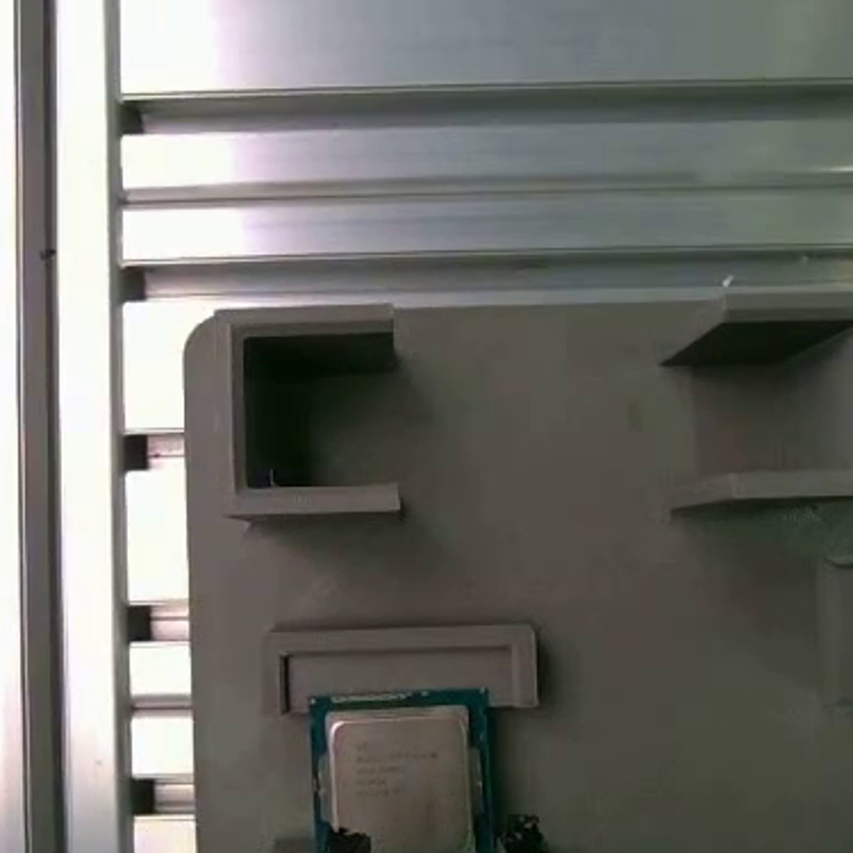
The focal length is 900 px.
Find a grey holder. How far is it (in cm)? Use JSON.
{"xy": [797, 390], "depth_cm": 19.4}
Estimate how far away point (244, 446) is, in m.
0.164
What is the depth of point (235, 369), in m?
0.165
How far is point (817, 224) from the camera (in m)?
0.212
